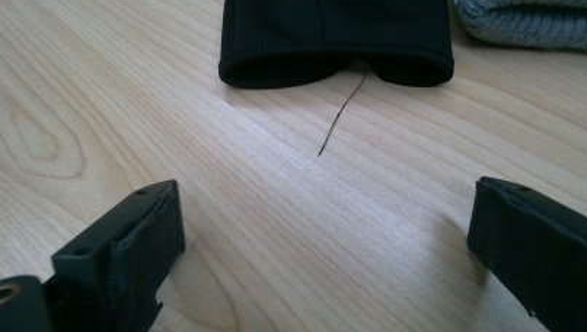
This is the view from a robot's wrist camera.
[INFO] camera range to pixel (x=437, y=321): 3.5 in
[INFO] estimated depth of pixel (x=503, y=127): 4.7 in
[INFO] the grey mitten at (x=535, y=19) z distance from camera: 5.0 in
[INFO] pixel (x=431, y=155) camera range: 4.5 in
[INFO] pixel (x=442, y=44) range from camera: 4.5 in
